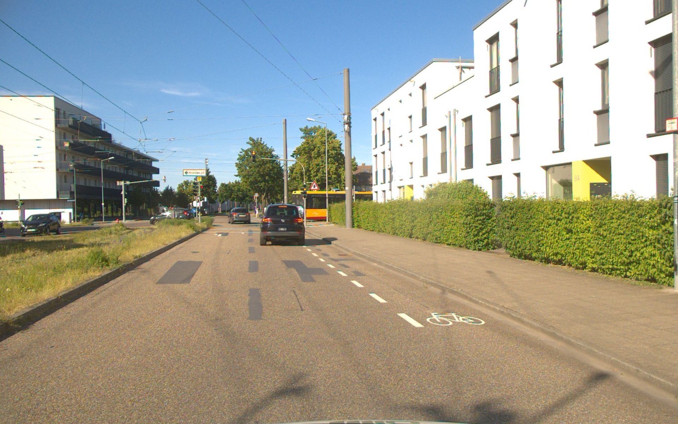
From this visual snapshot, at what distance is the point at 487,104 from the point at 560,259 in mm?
12799

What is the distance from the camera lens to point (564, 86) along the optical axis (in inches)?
753

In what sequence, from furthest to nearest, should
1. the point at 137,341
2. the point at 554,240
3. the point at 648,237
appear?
the point at 554,240 > the point at 648,237 > the point at 137,341

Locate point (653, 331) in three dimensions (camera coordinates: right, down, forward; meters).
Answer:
(3.48, 1.32, 6.42)

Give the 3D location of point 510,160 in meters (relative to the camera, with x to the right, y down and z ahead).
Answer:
(6.70, -1.83, 23.00)

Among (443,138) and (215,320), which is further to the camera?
(443,138)

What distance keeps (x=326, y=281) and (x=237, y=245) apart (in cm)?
1119

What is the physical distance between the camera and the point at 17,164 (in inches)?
3020

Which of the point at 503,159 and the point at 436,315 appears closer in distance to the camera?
the point at 436,315

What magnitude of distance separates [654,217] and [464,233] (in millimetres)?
8461

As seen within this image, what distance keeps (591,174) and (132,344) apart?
51.8ft

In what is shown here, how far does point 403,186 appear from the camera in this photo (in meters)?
40.4

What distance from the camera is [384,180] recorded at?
4479cm

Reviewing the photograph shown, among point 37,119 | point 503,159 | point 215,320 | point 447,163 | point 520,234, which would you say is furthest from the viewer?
point 37,119

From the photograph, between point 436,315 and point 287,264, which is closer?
point 436,315

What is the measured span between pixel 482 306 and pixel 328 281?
3.85 m

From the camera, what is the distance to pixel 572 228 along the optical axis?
12.7 meters

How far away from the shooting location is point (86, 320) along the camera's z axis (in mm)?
7648

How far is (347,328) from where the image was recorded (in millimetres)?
7217

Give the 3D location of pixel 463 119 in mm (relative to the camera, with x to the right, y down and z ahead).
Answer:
(5872, -4158, 28113)

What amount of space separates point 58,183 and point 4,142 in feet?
28.0

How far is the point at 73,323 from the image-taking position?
24.4 ft

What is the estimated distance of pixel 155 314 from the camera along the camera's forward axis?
8.06m
